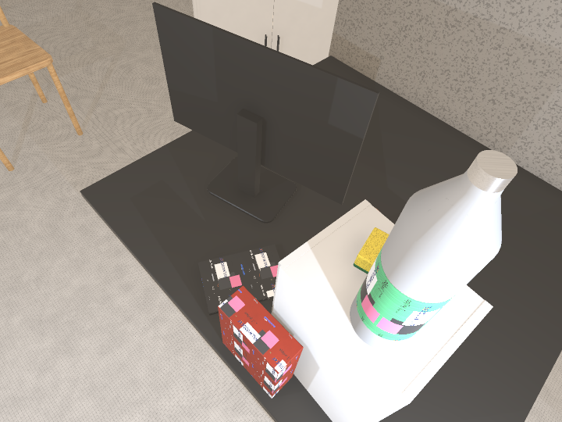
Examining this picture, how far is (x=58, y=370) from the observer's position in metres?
1.400

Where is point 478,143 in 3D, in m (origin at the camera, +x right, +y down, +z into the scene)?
(0.667, -0.228, 1.307)

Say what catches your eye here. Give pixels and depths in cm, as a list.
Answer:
- book (238, 273): 93.9 cm
- bottle (432, 252): 33.1 cm
- box (258, 341): 65.7 cm

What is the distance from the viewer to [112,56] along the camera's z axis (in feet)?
8.420

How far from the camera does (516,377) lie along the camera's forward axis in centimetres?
85.3

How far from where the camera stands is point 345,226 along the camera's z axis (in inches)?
24.77

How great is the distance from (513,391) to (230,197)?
2.644 feet

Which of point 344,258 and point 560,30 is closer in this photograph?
point 344,258

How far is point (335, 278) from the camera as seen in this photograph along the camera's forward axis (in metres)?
0.571

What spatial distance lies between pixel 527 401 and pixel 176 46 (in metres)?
1.088

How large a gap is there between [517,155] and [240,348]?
107.0cm

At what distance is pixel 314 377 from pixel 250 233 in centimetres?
42.1

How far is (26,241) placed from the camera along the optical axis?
5.572 ft

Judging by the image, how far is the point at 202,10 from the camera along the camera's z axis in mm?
1731

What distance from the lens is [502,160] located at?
29.4cm

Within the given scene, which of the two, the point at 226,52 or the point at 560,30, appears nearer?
the point at 226,52

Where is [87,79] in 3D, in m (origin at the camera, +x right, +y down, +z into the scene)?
(-1.216, -0.827, 2.405)
